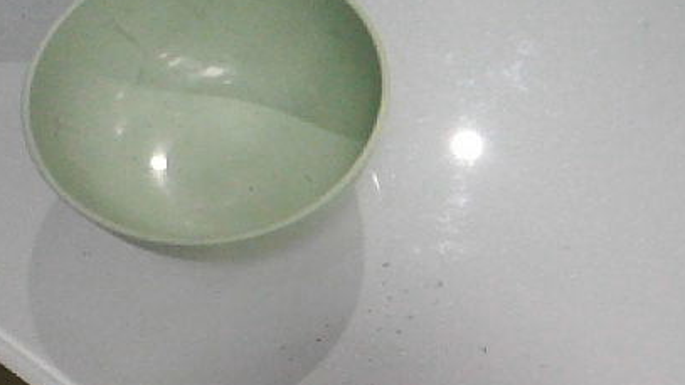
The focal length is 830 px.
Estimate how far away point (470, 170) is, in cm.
36.3
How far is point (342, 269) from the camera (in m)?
0.341
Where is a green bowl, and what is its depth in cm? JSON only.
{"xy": [204, 91], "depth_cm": 35.7}
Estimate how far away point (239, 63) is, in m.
0.358
